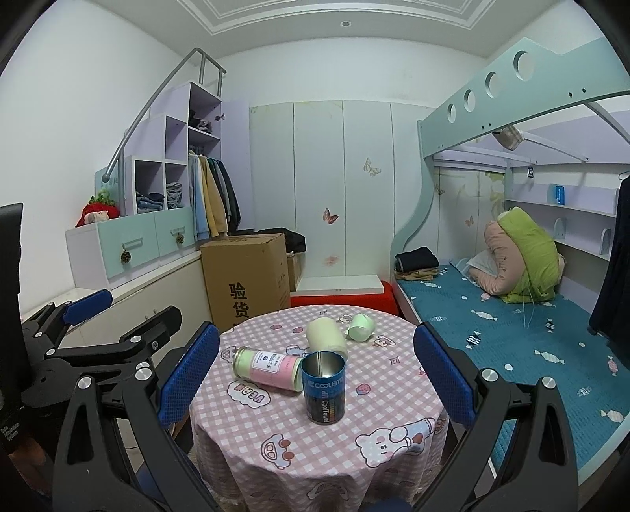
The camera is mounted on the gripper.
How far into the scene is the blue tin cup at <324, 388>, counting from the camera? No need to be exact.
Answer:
0.30 meters.
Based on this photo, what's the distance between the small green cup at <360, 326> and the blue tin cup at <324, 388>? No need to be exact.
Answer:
Somewhere around 0.26 meters.
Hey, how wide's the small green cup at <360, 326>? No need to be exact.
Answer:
Best guess: 0.06 meters.
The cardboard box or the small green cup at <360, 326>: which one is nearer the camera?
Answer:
Pretty sure it's the small green cup.
